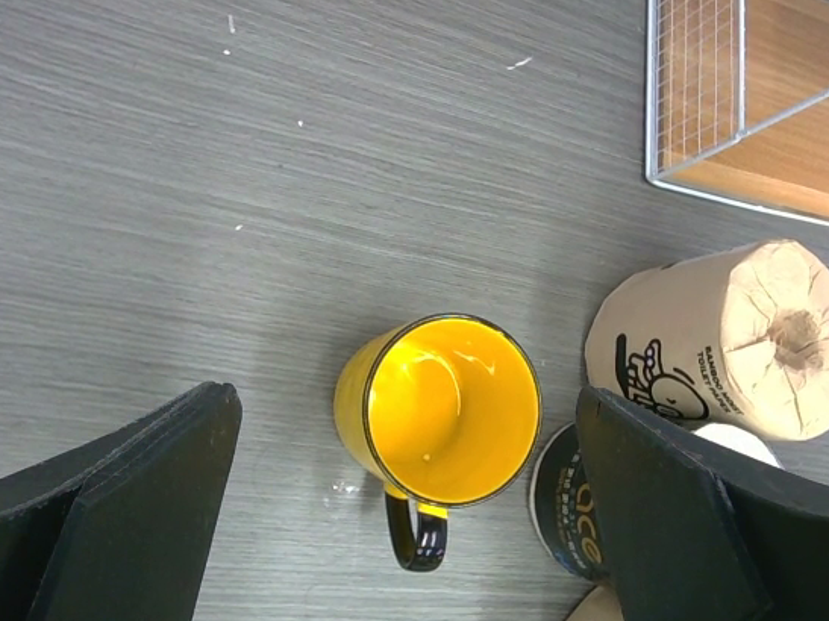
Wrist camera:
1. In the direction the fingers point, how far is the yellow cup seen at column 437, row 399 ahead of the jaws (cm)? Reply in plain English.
Depth-wise, along the approach, the yellow cup seen at column 437, row 399 lies in front of the fingers by 11 cm.
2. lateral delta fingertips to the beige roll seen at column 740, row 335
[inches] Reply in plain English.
Lining my fingers up with the beige roll seen at column 740, row 335 takes a sideways move of 6 in right.
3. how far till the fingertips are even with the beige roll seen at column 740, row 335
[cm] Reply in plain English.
Only counting the approach direction, the beige roll seen at column 740, row 335 is forward of the fingertip plane by 10 cm.
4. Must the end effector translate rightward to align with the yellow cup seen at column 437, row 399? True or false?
True
